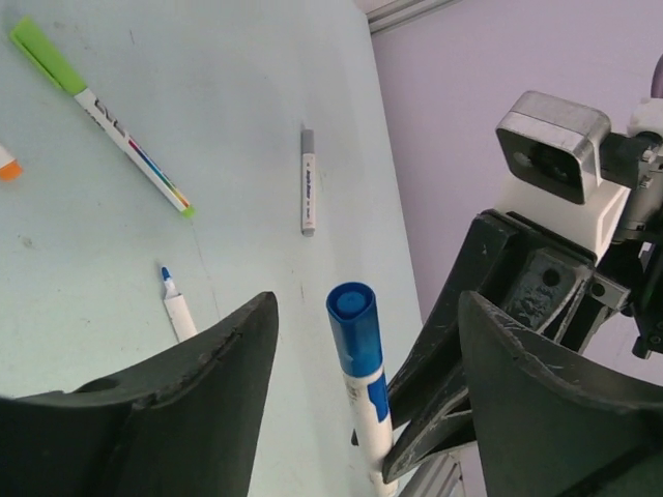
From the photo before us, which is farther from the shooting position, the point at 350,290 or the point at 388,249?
the point at 388,249

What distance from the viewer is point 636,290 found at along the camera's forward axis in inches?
9.95

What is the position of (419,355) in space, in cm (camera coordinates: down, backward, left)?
(5.0, -20.3, -4.1)

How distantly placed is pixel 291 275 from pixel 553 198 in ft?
0.909

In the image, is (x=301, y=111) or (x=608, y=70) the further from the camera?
(x=608, y=70)

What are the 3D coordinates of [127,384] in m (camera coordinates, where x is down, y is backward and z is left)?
(0.023, -0.078, 0.034)

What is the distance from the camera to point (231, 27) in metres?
0.420

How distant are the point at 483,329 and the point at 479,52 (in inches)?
27.69

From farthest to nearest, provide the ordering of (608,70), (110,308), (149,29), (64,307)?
(608,70)
(149,29)
(110,308)
(64,307)

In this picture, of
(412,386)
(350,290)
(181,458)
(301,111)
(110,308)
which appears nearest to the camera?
(181,458)

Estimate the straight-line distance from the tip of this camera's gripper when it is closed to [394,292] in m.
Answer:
0.493

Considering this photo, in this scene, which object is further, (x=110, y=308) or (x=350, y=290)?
(x=110, y=308)

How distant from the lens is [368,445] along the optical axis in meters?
0.178

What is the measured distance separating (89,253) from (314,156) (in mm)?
272

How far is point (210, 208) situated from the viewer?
1.168ft

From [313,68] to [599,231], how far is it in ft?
1.432

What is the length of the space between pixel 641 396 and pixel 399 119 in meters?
0.752

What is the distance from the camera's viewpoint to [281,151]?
0.452 metres

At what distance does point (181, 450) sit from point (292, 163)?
0.410 meters

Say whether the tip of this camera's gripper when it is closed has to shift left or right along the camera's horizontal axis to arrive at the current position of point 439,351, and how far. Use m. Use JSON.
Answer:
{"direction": "right", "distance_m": 0.037}

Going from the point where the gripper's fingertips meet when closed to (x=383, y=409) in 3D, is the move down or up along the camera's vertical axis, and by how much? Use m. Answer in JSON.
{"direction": "down", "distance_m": 0.042}

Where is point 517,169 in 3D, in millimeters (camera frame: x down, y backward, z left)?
(-37, -202, -88)

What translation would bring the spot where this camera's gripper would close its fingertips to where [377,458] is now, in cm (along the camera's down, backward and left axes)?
(6.9, -3.4, -0.7)

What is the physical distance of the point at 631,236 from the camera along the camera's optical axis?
0.234m

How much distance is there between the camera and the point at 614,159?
0.547 feet

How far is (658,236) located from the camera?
233 mm

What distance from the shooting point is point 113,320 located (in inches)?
10.75
